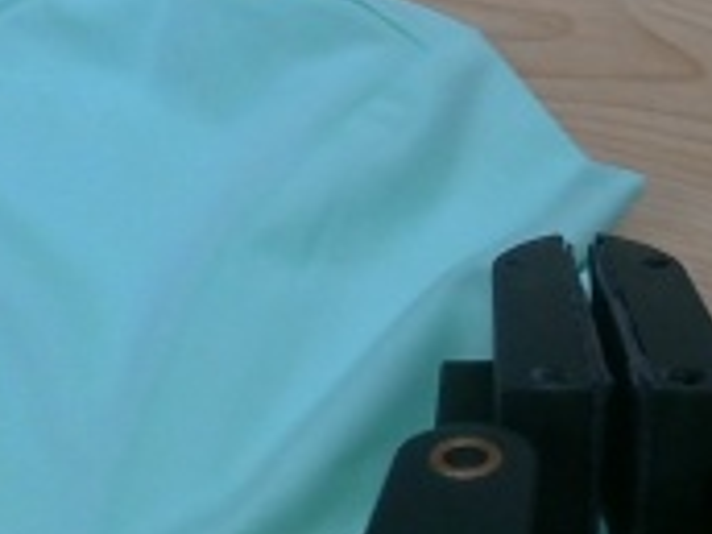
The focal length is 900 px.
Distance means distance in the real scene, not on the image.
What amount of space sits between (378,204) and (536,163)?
2.7 centimetres

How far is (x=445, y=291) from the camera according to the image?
0.118 m

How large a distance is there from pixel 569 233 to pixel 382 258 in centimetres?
3.1

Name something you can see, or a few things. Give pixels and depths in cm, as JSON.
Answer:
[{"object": "t-shirt", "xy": [39, 180], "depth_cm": 16.5}]

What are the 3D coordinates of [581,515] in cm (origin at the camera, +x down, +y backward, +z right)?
(2.1, -7.6, 2.0)

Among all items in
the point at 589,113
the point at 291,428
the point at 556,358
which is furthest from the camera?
the point at 589,113

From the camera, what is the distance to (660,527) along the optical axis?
73 millimetres

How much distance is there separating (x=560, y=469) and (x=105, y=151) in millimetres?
115

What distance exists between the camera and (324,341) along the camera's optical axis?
5.49 inches

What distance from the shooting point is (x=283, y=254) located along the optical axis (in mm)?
148

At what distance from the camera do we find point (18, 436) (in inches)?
5.54

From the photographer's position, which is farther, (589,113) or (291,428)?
(589,113)

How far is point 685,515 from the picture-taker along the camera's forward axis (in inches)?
2.87

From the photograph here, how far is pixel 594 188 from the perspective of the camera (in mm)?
140

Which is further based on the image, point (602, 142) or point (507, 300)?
point (602, 142)

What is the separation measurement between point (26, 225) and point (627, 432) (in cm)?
11.7

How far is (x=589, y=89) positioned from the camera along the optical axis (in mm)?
153

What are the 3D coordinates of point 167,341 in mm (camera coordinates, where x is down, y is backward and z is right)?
(11, -145, -28)
